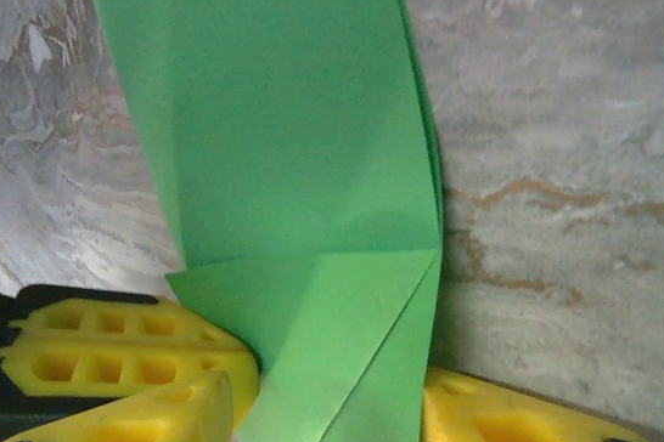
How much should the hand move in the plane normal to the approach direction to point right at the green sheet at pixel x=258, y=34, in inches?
Left: 0.5 in; up: 2.5 in.
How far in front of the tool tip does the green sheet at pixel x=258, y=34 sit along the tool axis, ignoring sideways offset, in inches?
~1.6 in.
